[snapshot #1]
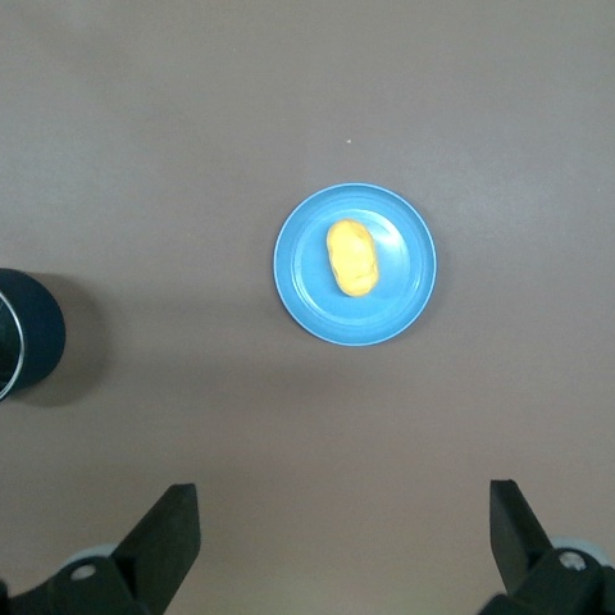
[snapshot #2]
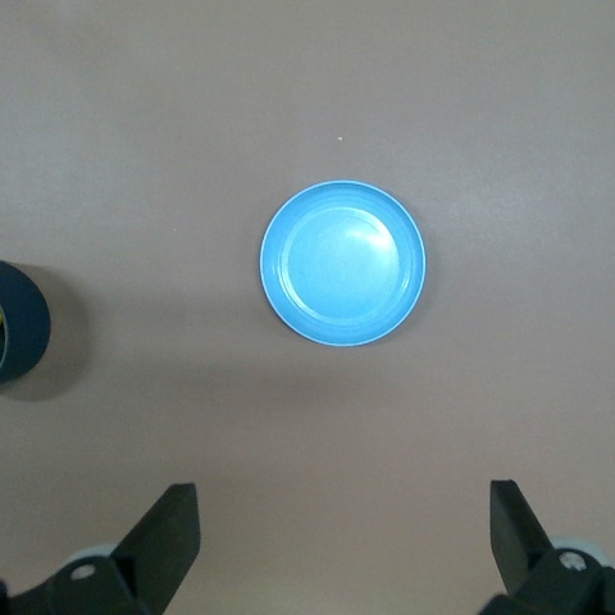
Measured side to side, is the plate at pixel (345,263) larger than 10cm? Yes
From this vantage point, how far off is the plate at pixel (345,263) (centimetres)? Approx. 60.7cm
